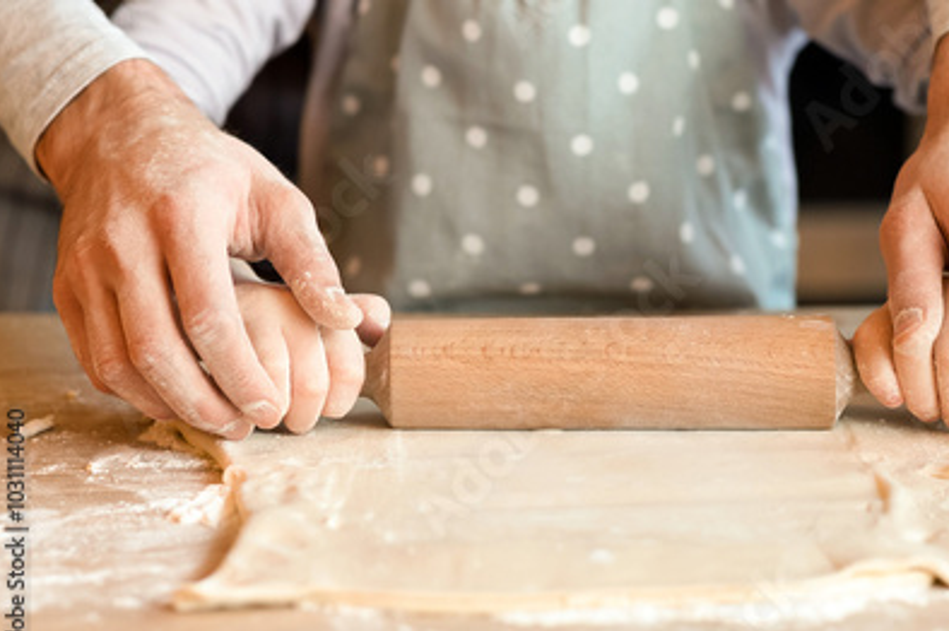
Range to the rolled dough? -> ~68.2 cm
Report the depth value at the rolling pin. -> ~78.8 cm
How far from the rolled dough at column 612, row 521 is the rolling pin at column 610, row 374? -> ~12.0 cm
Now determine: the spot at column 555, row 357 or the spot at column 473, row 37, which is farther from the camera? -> the spot at column 473, row 37
